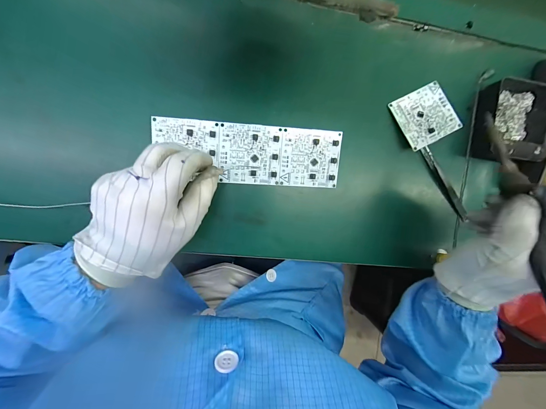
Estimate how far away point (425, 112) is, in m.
0.30
